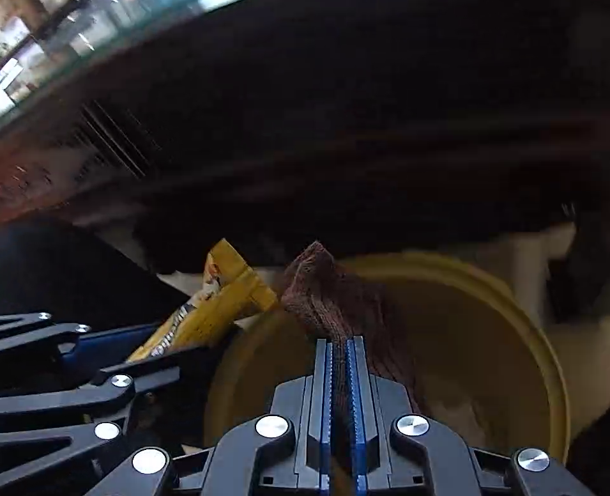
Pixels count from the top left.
- The brown wrapper at pixel (355,309) vs pixel (447,38): is the first one nearer the camera? (yes/no)
- yes
- In terms of distance to the camera, which is greater: pixel (325,330) or pixel (135,457)?
- Pixel (325,330) is further.
- Tell me the distance from the viewpoint to pixel (331,194).
- The camera is 30.7 cm from pixel (331,194).
- What distance is pixel (546,306) from the camera at?
- I'd estimate 49.3 cm.
- Depth reading at pixel (90,360)?
- It's roughly 14.8 cm from the lens.
- please estimate depth for pixel (266,463)
- That's 7.2 cm.
